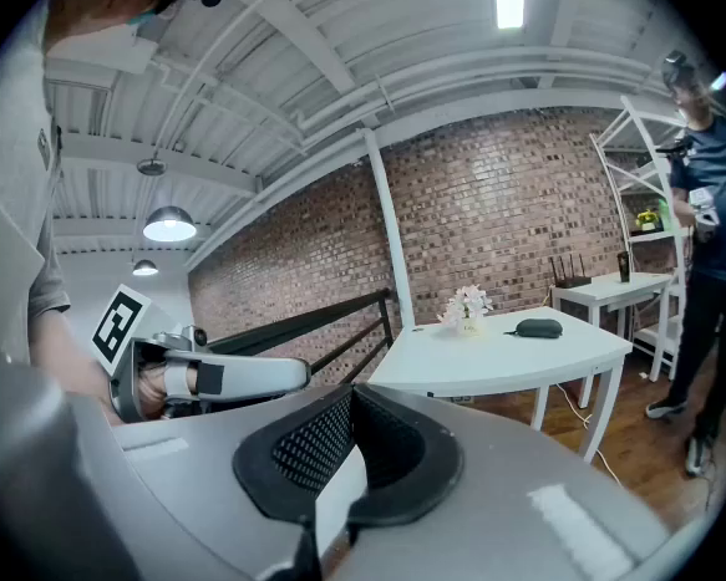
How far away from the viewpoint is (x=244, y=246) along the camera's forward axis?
2611mm

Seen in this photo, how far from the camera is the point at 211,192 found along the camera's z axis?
2.212m

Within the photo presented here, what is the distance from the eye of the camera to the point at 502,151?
1181 mm

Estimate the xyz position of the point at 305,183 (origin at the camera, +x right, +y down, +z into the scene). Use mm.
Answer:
(-670, -1283, 2004)

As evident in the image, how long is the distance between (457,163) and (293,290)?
2.198 m

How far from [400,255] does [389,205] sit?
17.16 inches

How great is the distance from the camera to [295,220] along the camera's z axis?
2123 millimetres

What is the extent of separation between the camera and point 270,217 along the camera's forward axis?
7.575ft

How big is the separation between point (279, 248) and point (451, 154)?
217.1 cm

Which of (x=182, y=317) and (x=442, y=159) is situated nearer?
(x=442, y=159)

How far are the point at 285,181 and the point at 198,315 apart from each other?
13.778 ft

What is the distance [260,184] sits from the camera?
2.334 metres

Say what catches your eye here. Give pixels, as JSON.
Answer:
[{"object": "case", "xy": [537, 330]}]

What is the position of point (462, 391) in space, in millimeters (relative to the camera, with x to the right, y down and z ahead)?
(269, 268, 437)

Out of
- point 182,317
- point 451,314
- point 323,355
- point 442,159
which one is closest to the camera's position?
point 451,314

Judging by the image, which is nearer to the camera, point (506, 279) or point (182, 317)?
point (506, 279)

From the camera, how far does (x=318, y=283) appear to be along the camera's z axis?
2.069 m

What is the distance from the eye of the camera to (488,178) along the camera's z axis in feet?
4.184
